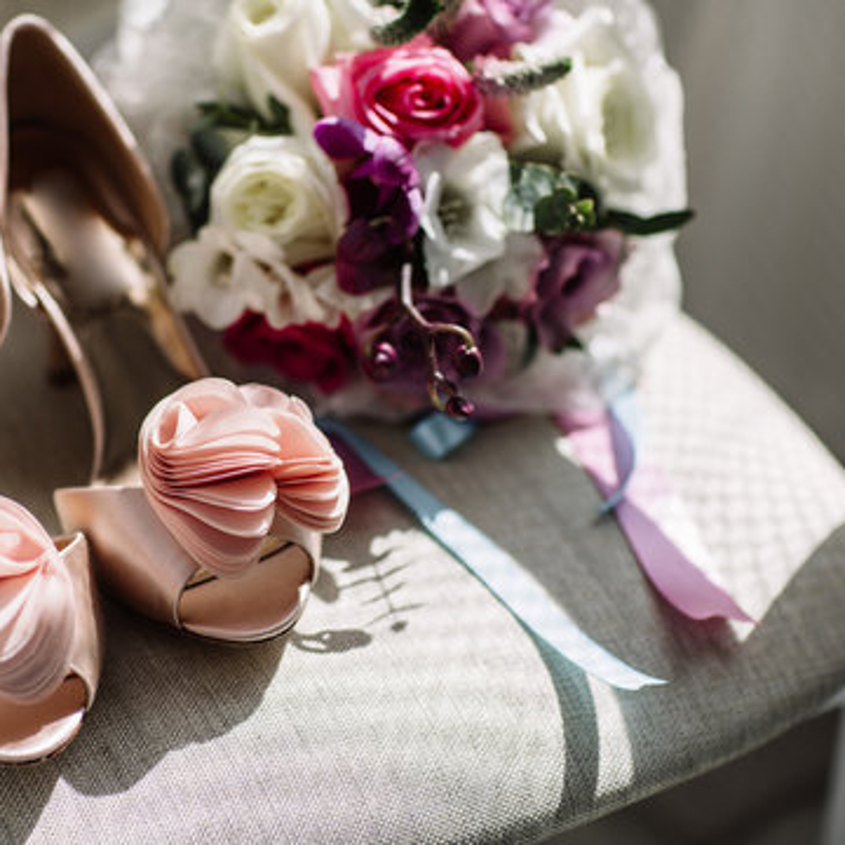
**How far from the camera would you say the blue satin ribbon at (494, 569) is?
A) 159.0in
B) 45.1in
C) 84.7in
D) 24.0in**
D

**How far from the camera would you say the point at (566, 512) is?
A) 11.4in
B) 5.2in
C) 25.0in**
C

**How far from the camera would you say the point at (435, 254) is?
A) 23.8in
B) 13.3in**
A

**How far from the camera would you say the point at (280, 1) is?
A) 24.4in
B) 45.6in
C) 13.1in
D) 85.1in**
A

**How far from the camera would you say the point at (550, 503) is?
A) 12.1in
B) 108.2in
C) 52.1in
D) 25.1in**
D

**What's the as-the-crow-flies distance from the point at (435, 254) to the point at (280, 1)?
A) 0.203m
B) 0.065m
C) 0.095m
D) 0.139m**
C

